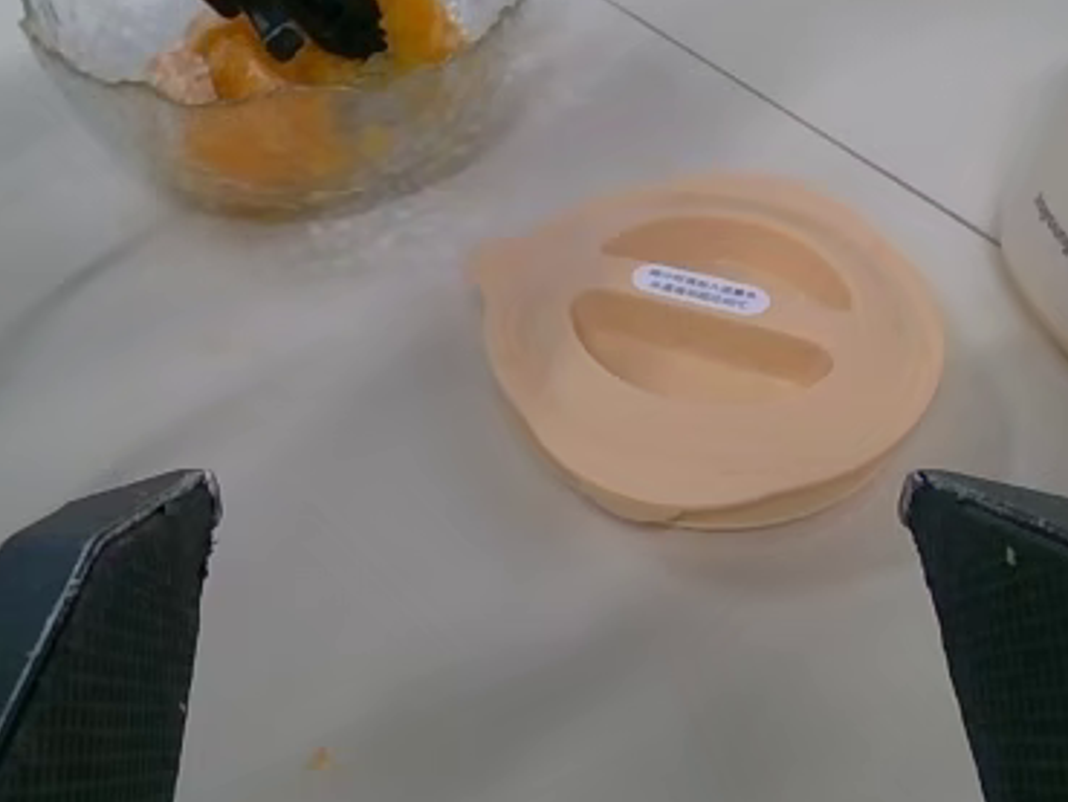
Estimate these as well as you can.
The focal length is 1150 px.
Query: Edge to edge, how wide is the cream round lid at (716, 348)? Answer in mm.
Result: Somewhere near 127 mm.
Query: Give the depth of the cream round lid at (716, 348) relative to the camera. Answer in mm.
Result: The cream round lid at (716, 348) sits about 325 mm away.
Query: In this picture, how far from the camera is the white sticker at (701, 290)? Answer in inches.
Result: About 12.9 in.
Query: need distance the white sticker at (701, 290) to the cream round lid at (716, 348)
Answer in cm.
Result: About 1.7 cm, straight-line.
